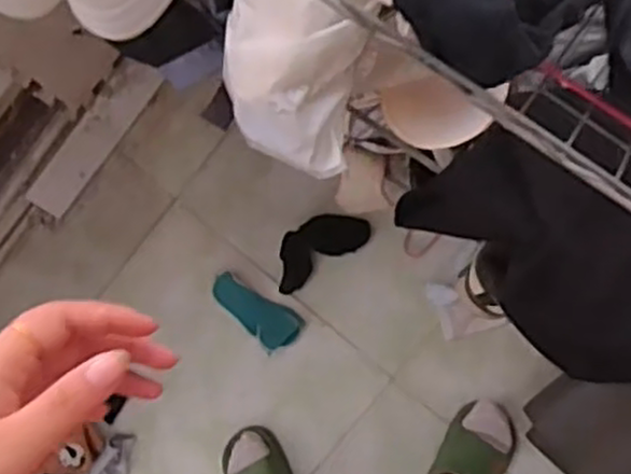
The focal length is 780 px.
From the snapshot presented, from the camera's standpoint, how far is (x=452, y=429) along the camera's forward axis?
131.1 centimetres

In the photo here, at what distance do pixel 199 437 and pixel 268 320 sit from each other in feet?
0.806

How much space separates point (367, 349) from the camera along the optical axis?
136.3 cm

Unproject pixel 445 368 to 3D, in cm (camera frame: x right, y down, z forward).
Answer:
(22.1, 22.9, 132.9)

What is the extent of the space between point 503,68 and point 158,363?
224 mm

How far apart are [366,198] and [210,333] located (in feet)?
1.493

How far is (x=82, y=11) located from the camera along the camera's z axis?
2.404 ft

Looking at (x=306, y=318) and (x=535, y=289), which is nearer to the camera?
(x=535, y=289)

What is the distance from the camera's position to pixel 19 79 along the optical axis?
130.5 cm

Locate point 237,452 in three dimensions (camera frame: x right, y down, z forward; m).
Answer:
(-0.138, 0.379, 1.328)

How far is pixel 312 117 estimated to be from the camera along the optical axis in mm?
682

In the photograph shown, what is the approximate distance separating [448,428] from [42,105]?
87.9 cm

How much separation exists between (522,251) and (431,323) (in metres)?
0.609

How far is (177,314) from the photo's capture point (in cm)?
140.4

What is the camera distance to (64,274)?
4.788ft

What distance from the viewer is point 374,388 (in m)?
1.353

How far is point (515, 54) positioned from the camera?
0.399 metres

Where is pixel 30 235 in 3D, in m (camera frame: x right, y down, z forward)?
(-0.523, 0.001, 1.433)

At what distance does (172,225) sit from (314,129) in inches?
31.24
